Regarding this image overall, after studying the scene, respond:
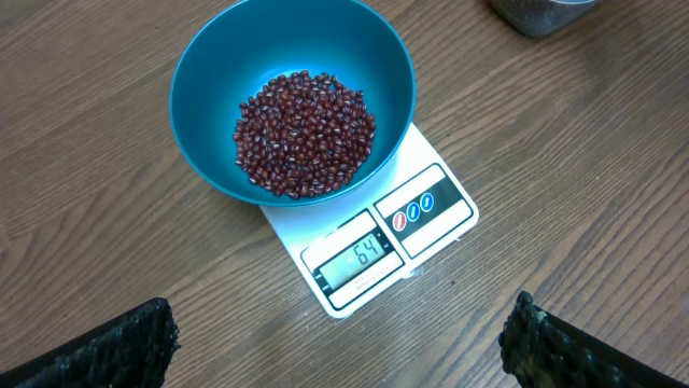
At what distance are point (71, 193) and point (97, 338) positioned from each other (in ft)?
1.108

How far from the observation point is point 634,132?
12.97 inches

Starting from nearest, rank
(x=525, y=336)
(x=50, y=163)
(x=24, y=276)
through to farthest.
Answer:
(x=525, y=336)
(x=24, y=276)
(x=50, y=163)

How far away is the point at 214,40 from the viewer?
262mm

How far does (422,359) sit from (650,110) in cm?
32.2

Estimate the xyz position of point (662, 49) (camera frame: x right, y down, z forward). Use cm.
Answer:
(32.4, -14.9, 35.4)

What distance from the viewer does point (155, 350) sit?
0.086 m

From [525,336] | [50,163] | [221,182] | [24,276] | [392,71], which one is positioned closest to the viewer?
[525,336]

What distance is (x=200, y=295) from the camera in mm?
298

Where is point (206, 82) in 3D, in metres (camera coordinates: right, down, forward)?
(-0.108, -0.087, 0.269)

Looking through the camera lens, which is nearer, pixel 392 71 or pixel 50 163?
pixel 392 71

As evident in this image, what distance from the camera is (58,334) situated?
292 mm

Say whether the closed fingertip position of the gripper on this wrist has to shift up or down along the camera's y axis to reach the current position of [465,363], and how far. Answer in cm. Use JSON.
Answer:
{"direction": "down", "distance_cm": 10.1}

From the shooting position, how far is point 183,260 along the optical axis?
307 mm

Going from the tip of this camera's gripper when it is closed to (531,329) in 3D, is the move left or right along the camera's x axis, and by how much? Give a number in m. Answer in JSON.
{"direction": "right", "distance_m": 0.046}

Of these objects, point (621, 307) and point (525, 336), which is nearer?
point (525, 336)

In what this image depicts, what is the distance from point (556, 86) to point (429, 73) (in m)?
0.126

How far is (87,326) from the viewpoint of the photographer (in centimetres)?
29.3

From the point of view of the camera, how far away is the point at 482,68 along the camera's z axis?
0.354 metres

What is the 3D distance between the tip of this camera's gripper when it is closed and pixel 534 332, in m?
0.048

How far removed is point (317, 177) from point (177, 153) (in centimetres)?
15.7

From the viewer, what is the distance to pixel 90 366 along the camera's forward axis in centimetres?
6.5

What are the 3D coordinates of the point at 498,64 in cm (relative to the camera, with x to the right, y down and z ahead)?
(15.6, -13.4, 35.5)

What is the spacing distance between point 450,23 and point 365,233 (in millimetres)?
249

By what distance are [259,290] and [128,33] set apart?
0.320 metres

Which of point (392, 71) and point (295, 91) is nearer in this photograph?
point (392, 71)

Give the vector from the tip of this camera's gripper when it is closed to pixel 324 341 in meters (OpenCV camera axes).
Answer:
(-0.017, 0.085, 0.189)
